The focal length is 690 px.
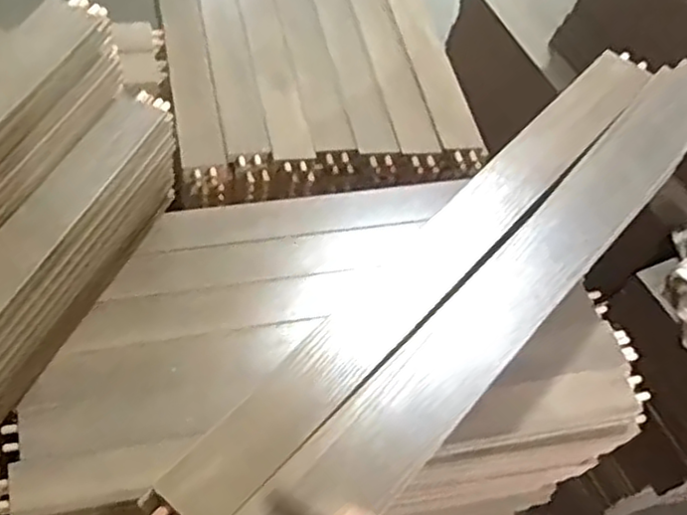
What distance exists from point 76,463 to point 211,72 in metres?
0.547

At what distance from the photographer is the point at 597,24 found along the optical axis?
1.145 m

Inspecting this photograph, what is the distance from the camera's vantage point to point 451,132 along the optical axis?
3.132ft

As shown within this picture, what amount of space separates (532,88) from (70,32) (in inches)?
32.63

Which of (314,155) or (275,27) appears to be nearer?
(314,155)

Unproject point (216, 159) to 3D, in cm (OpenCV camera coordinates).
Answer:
(-16.5, -11.9, 86.3)

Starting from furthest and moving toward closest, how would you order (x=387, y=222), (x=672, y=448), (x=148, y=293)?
(x=672, y=448)
(x=387, y=222)
(x=148, y=293)

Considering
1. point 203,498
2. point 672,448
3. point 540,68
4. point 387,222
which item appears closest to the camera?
point 203,498

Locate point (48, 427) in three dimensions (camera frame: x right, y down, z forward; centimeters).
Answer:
(-29.2, 16.6, 62.1)

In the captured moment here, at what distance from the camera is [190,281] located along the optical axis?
2.473 ft

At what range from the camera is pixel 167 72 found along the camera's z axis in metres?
0.925

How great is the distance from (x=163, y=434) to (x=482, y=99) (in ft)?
2.867

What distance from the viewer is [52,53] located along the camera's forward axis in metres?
0.545

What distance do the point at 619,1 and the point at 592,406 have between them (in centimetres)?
62.1

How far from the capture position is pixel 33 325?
586 millimetres

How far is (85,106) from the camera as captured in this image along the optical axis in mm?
624

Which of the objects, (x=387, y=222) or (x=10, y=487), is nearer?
(x=10, y=487)

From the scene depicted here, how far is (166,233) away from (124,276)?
72 mm

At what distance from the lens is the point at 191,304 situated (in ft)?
2.423

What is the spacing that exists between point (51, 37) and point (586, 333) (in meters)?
0.625

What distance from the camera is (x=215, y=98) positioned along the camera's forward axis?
2.968 feet

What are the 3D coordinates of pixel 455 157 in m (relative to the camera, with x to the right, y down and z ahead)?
(0.131, -0.120, 0.935)

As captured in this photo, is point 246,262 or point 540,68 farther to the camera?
point 540,68
